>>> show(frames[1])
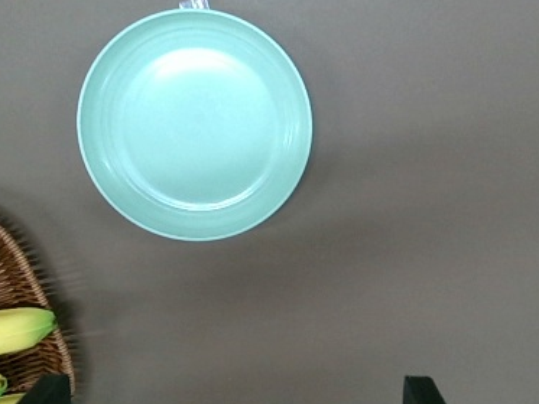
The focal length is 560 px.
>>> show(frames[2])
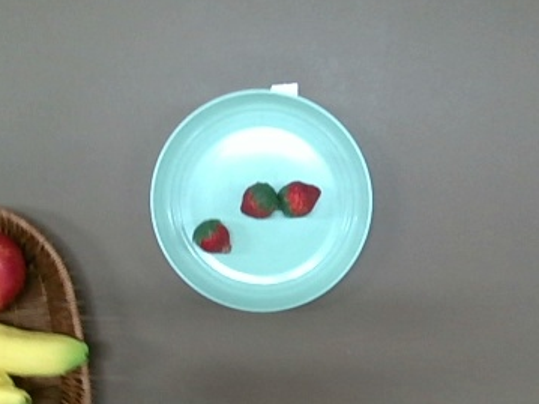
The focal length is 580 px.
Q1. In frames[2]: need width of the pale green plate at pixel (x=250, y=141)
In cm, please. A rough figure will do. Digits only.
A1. 20

